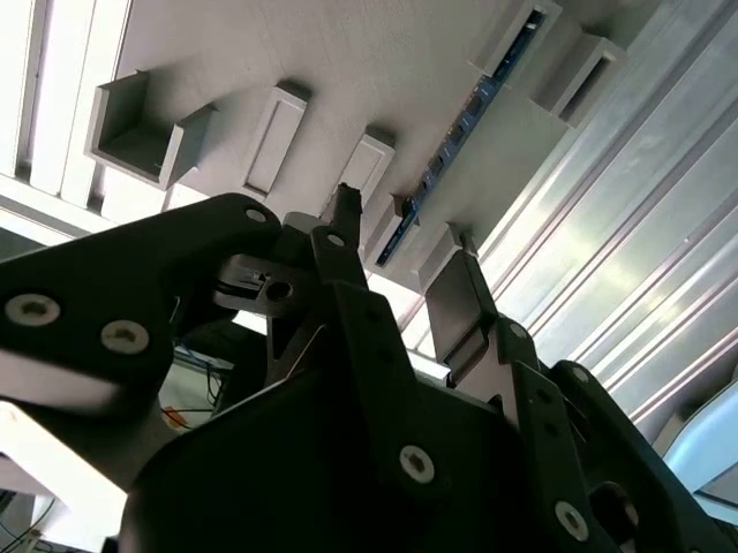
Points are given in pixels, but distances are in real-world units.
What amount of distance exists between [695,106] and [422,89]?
138 mm

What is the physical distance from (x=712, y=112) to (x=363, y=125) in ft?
0.574

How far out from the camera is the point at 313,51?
0.210 m

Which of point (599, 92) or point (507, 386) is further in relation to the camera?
point (599, 92)

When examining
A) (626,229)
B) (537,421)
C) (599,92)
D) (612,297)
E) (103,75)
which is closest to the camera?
(537,421)

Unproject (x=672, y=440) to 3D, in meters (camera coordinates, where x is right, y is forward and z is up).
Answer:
(0.212, 0.314, -0.117)

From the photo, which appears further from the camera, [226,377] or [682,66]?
[226,377]

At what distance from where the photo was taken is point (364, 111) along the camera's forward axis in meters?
0.223

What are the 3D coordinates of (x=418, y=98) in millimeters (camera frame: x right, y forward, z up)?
(24, 220, 84)

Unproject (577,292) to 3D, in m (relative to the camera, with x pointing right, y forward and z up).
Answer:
(0.131, 0.285, -0.012)

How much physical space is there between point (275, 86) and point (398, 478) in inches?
7.46

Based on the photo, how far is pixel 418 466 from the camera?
66mm

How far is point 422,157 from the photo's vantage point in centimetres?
23.5

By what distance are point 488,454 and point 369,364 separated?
2.7 centimetres

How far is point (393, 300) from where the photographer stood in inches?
11.50

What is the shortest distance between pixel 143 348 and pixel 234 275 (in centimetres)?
3.7

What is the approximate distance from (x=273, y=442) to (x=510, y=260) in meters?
0.233

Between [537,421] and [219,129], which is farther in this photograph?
[219,129]

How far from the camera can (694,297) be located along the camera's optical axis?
0.284 m

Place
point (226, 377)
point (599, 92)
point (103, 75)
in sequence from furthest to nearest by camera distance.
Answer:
point (226, 377), point (103, 75), point (599, 92)

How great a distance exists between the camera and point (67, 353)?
6.1 cm

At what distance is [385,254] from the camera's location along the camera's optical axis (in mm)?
241

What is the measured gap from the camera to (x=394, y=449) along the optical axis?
67 millimetres
